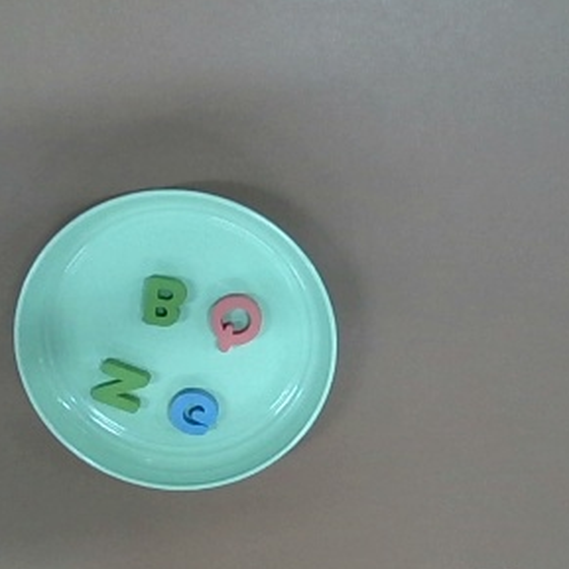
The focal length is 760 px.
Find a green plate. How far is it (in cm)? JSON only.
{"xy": [111, 347], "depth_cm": 49.3}
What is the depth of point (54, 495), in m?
0.530
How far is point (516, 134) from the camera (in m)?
0.462
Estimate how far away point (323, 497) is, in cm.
53.7
